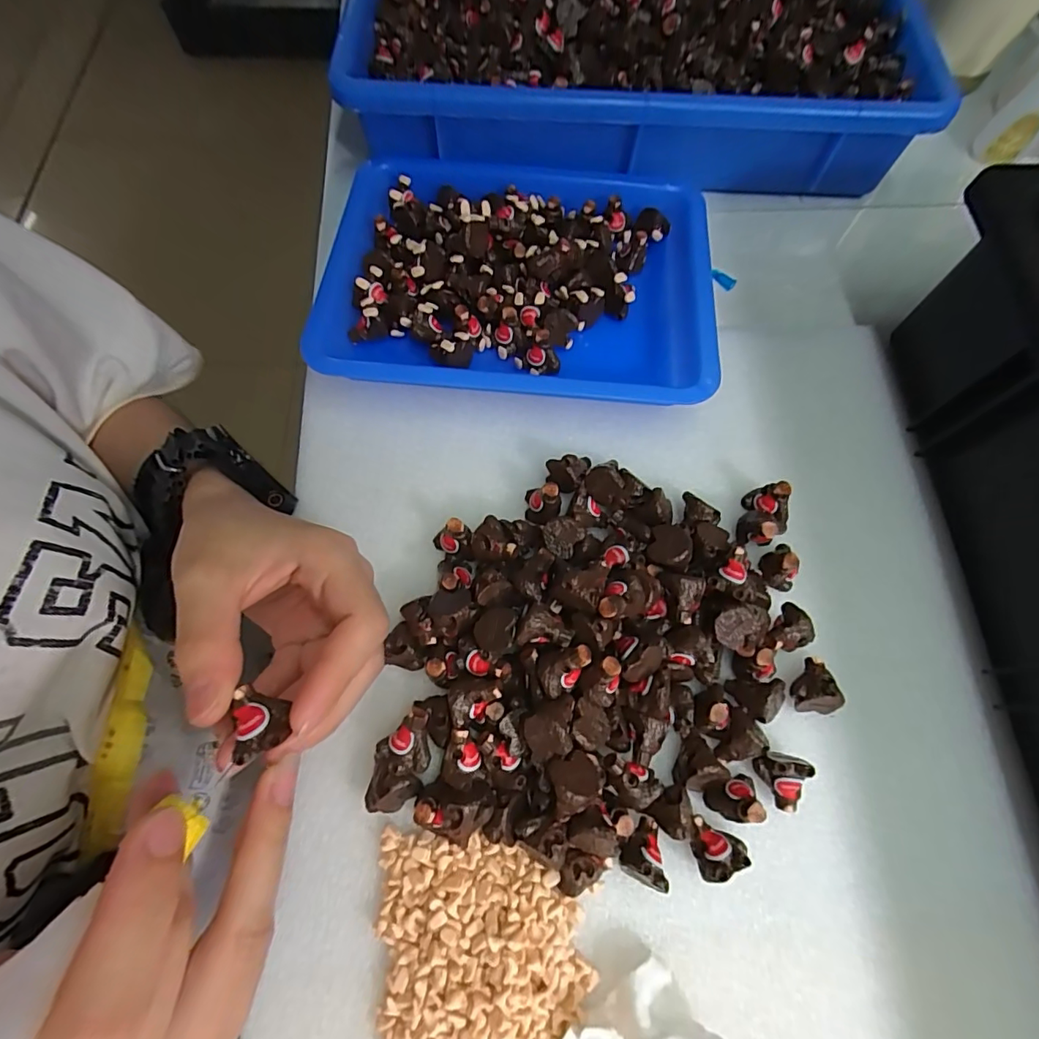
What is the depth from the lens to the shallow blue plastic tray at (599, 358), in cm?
29.4
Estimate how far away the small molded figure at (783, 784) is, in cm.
21.4
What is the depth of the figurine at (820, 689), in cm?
22.7
